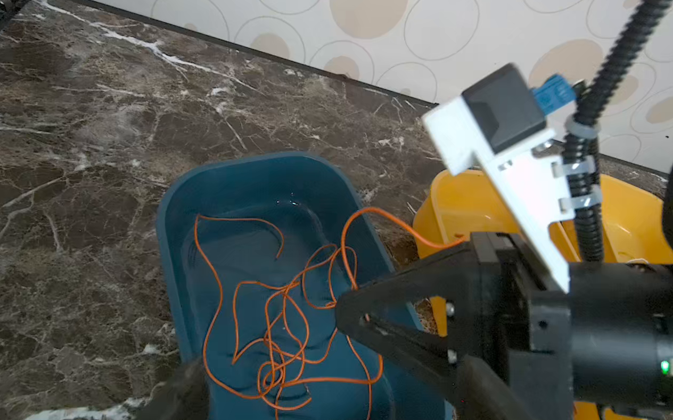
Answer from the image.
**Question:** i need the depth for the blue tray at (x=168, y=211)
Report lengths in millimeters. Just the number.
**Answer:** 264

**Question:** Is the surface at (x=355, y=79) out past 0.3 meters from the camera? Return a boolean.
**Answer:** true

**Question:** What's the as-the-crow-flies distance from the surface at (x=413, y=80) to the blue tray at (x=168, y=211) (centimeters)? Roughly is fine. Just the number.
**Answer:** 43

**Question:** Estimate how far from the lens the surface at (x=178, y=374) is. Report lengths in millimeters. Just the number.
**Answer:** 89

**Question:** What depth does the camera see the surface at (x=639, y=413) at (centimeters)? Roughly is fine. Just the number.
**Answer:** 15

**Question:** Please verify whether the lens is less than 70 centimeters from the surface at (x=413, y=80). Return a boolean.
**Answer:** true

